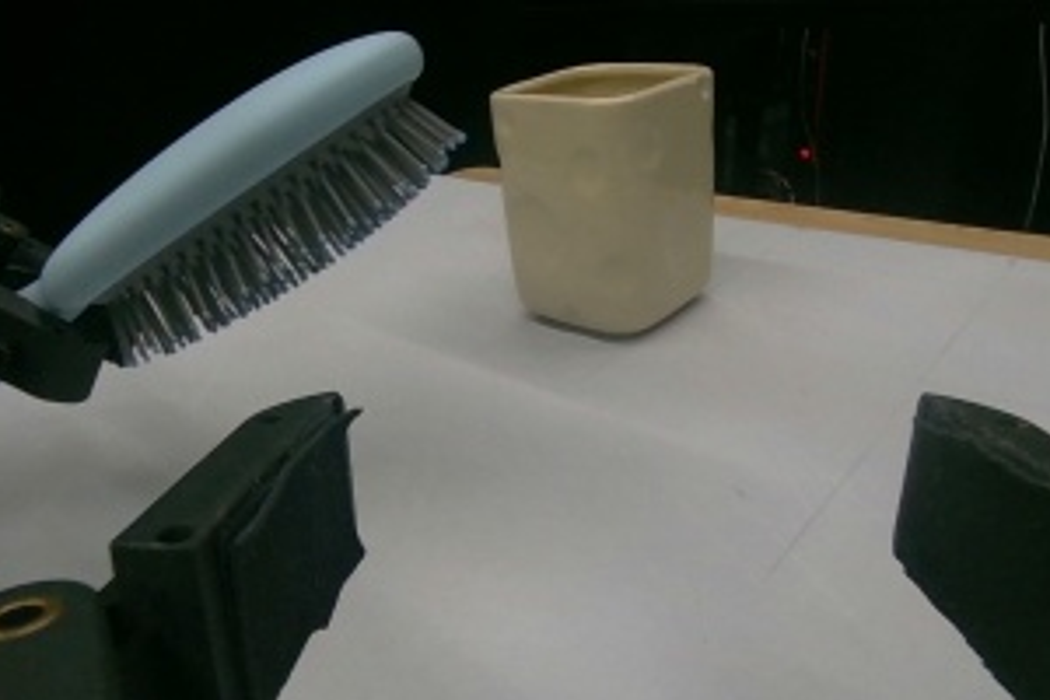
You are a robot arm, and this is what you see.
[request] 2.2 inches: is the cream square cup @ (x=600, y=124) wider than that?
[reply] yep
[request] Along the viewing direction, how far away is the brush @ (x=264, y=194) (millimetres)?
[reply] approx. 197 millimetres
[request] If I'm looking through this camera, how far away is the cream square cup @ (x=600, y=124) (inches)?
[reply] approx. 11.8 inches
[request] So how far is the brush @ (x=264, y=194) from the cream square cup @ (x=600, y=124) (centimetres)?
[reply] approx. 15.1 centimetres
